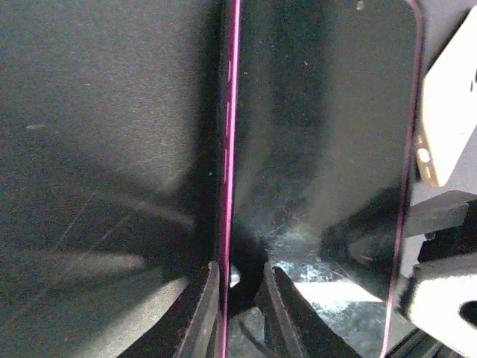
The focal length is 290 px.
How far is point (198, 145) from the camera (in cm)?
9.9
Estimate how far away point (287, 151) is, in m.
0.104
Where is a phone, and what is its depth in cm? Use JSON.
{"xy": [448, 123], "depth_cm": 21.5}
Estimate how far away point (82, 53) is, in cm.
7.5
